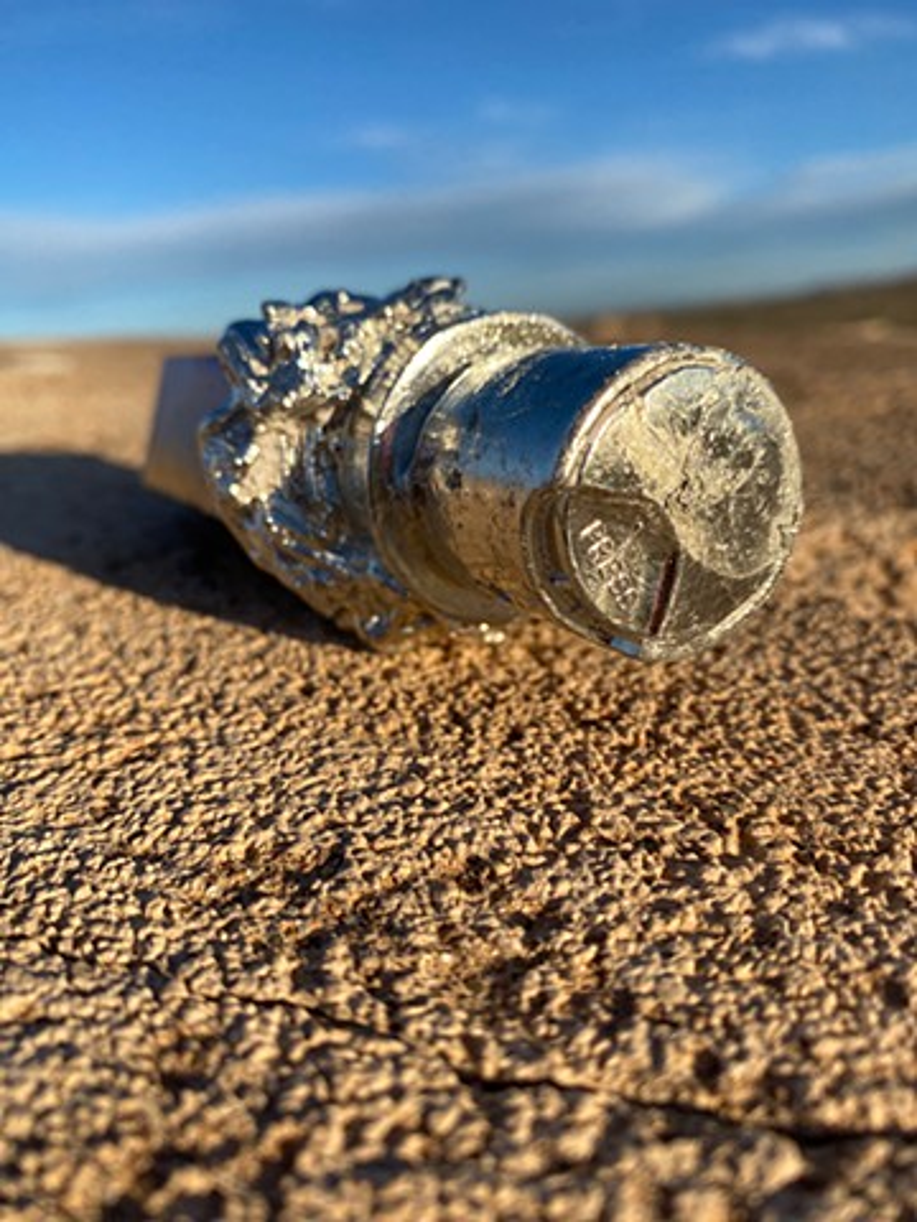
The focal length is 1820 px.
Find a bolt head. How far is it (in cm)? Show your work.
Pixel: (673, 505)
Opposite edges: (622, 650), (727, 355)
Apparent span = √((727 - 622)² + (650 - 355)²) = 313 px
True span ≈ 2.3 cm
Distance from the camera = focal length · true span / apparent span = 1820 · 2.3 / 313 = 13.4 cm
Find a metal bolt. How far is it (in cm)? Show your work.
Pixel: (490, 469)
Opposite edges: (159, 418), (796, 520)
Apparent span = √((796 - 159)² + (520 - 418)²) = 645 px
True span ≈ 5.0 cm
Distance from the camera = focal length · true span / apparent span = 1820 · 5.0 / 645 = 14.1 cm
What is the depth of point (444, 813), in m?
0.131
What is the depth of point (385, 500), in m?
0.151
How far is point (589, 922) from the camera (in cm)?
12.0
